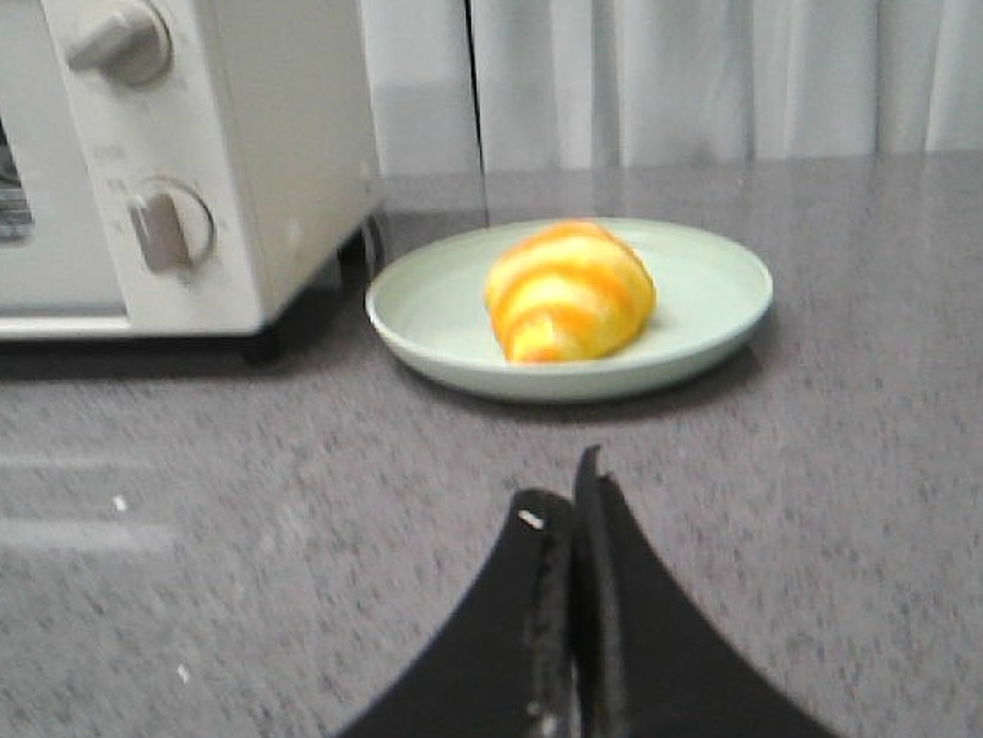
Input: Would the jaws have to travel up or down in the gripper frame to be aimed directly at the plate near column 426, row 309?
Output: down
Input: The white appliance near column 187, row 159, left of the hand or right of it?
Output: left
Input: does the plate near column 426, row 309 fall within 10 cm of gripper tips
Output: no
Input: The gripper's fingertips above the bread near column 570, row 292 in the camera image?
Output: no
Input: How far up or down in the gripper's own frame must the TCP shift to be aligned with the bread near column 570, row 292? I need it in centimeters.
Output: down: 5.5 cm
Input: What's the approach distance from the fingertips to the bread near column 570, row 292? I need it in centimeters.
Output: around 26.7 cm
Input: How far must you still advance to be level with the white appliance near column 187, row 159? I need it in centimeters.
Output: around 26.3 cm
